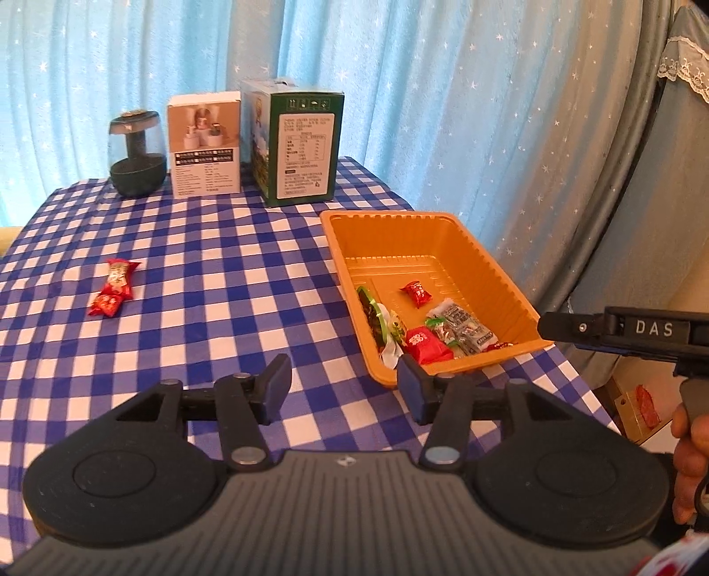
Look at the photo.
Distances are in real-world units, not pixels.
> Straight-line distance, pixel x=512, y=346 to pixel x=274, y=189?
44.0 cm
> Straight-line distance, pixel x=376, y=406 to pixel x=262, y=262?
24.9 cm
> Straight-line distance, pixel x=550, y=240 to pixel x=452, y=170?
51.4 cm
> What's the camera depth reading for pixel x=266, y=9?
52.8 cm
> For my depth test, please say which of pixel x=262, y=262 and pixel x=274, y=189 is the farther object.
pixel x=274, y=189
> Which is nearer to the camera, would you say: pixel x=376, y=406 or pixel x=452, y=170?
pixel x=376, y=406
